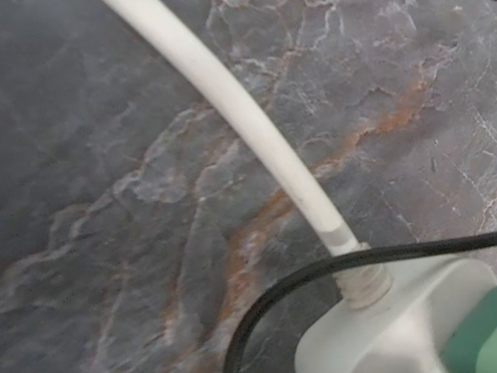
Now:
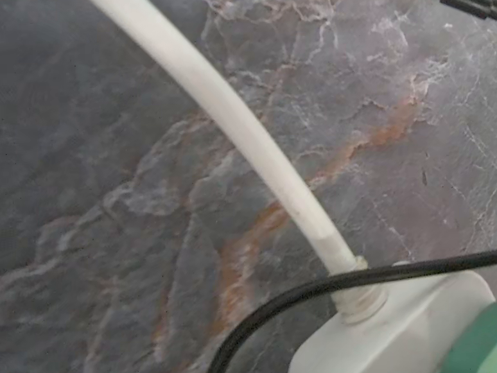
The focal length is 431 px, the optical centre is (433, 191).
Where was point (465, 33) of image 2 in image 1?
[476, 16]
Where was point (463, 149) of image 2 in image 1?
[473, 135]
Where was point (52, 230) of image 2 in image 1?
[65, 217]
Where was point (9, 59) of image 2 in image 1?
[20, 51]
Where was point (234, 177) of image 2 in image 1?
[240, 165]
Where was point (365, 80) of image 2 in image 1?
[371, 66]
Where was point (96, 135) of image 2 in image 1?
[104, 124]
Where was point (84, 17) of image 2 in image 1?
[90, 7]
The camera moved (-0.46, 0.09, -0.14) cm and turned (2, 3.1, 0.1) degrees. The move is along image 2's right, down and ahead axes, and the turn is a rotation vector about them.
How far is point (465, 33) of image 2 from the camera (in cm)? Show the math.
Same point in image 1: (476, 16)
Lens distortion: small, but non-square pixels can throw off triangulation
Depth by eye: about 15.5 cm
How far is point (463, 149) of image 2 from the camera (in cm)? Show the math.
Same point in image 1: (473, 135)
Lens distortion: small
Corrected for the turn = (473, 135) rotated by (-2, -3.1, -0.1) degrees = (449, 150)
Shift in x = 449 - 463 = -14 px
Pixels from centre = 449 - 433 = 16 px
Depth = (focal length * move right - pixels from centre * move ahead) / shift = (431 * (-0.46) - 16 * (-0.14)) / (-14) = (-198.26 - (-2.24)) / (-14) = -196.02 / (-14) = 14.0 cm
